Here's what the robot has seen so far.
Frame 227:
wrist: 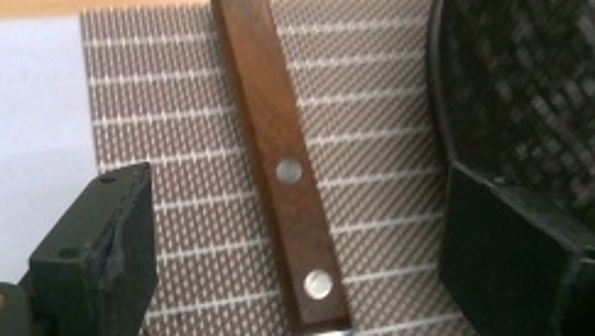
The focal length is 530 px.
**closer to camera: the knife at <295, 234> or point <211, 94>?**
The knife at <295, 234>.

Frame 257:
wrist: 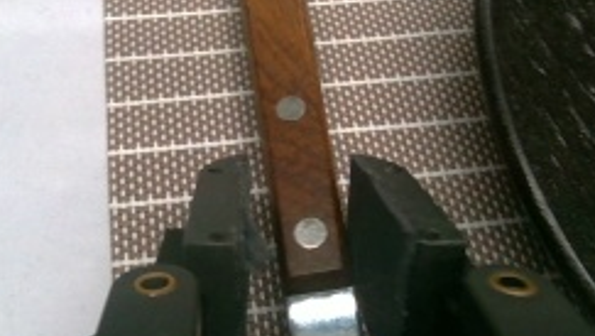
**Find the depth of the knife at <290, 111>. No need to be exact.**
10 cm.

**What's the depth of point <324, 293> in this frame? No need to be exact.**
9 cm.

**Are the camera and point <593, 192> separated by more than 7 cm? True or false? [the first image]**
True.

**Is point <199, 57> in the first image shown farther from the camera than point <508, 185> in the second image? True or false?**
True.

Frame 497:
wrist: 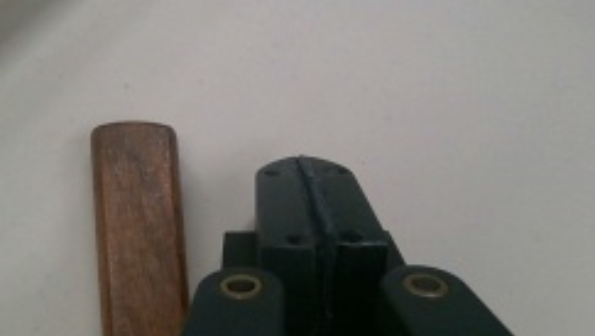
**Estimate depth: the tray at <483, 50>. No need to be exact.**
15 cm.

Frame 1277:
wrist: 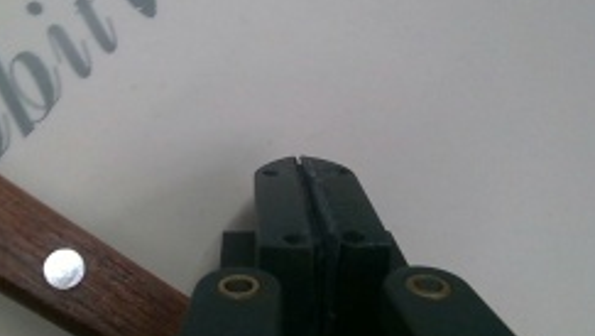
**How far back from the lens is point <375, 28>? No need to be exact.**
14 cm.

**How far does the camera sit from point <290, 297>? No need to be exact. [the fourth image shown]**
8 cm.

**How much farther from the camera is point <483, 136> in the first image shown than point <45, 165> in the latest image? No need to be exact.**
4 cm.

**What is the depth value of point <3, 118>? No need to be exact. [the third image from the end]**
12 cm.

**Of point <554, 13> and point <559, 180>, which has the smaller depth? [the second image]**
Point <559, 180>.

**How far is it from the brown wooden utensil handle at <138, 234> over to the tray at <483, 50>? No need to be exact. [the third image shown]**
11 cm.

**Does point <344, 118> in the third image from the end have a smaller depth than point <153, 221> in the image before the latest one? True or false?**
False.

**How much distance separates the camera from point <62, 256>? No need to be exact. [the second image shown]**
10 cm.

